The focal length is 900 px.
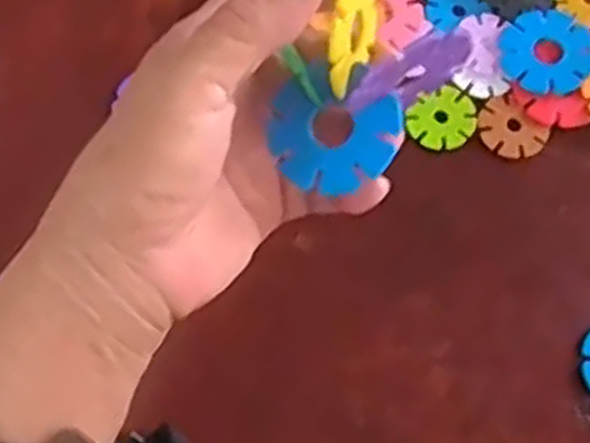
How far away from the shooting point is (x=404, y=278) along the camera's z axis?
389 mm

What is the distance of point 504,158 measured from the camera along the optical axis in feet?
1.339

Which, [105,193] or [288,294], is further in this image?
[288,294]

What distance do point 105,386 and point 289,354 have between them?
0.112 metres

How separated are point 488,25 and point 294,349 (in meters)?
0.179

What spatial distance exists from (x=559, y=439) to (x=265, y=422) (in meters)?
0.120

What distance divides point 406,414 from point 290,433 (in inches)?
1.91

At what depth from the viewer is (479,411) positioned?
0.370m

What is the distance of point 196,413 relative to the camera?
0.358m

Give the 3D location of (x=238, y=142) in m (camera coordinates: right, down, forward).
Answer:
(-0.020, -0.028, 0.313)

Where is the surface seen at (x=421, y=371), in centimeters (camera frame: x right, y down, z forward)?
(5.3, 6.2, 37.6)

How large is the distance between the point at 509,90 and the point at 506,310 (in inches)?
4.07

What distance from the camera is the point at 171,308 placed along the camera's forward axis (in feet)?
0.917

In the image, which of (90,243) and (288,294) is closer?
(90,243)

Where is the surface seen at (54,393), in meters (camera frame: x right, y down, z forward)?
(-0.071, 0.051, 0.263)

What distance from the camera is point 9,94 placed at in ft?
1.365

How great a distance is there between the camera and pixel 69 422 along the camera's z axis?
26.7 centimetres

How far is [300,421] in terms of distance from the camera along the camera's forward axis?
1.196ft

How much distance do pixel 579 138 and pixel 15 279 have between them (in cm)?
26.4

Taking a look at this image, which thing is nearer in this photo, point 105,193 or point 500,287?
point 105,193

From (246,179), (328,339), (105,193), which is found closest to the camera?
(105,193)

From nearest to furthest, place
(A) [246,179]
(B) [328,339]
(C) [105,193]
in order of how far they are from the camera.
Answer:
(C) [105,193] → (A) [246,179] → (B) [328,339]

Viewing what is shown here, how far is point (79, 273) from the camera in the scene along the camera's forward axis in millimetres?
261
